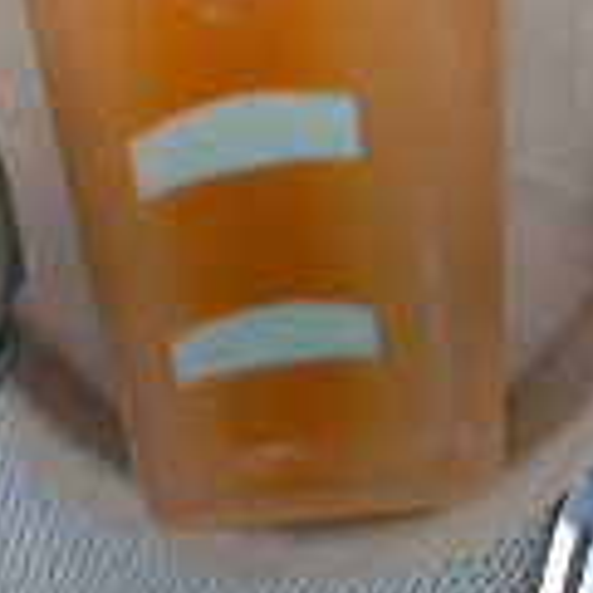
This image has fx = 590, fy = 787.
Along the camera's viewing axis, the shallow beige round dish near (531, 468) is 9 cm out.
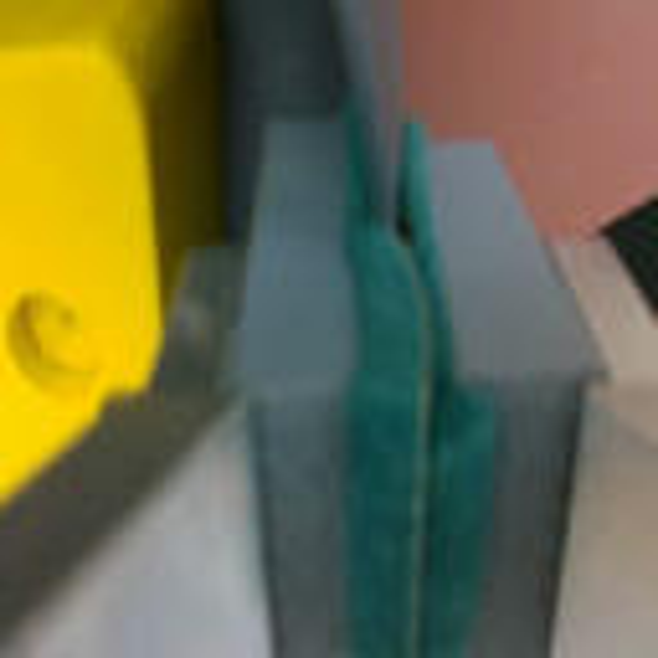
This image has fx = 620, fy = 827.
Along the camera's viewing axis, pixel (593, 23) is 13 cm out.
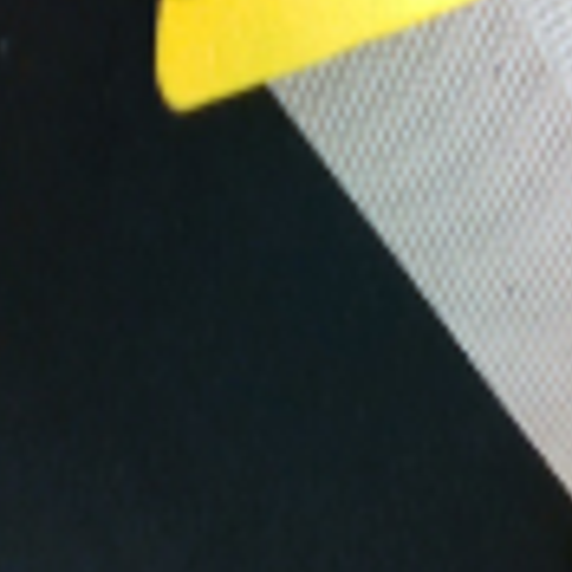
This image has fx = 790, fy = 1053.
Along the camera's viewing axis, pixel (529, 438) is 17 cm out.
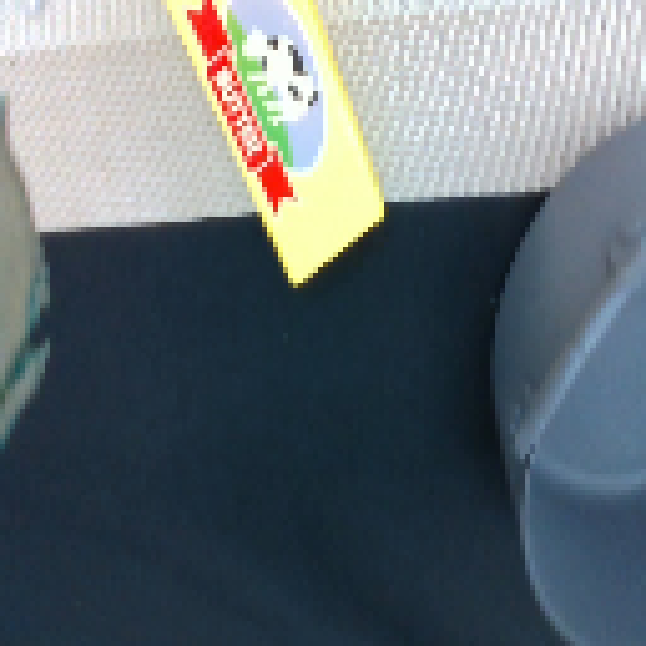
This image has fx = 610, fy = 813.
Along the camera's viewing axis, the butter block near (285, 128) is 18 cm out.
